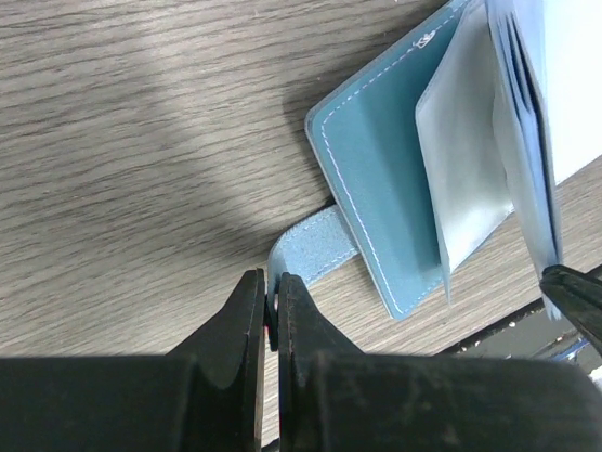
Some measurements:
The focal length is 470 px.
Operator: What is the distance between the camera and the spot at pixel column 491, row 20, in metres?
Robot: 0.147
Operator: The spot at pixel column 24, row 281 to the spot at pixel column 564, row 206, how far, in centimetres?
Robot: 24.2
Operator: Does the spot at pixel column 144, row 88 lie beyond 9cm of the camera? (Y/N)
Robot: Y
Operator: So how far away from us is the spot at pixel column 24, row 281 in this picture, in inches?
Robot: 4.8
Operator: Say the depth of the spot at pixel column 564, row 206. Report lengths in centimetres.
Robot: 24.2
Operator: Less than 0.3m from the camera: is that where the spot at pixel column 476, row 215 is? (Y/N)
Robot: Y
